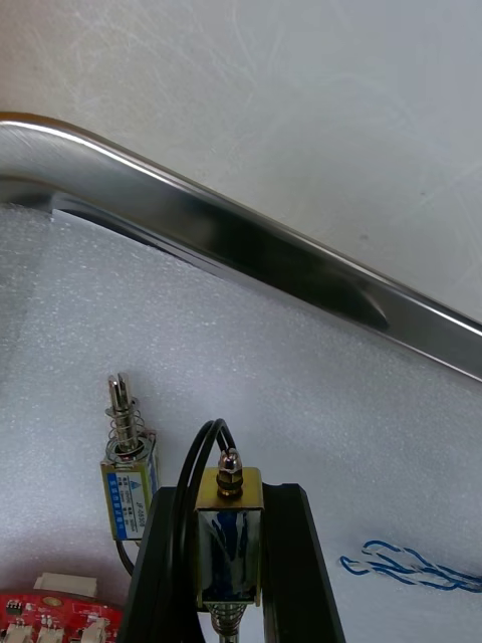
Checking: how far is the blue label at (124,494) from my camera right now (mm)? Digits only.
115
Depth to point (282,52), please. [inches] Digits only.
3.6
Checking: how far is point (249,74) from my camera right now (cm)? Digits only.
9.4
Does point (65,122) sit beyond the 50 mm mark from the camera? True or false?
True
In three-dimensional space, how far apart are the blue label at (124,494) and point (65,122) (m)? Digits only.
0.103
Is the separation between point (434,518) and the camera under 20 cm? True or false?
True
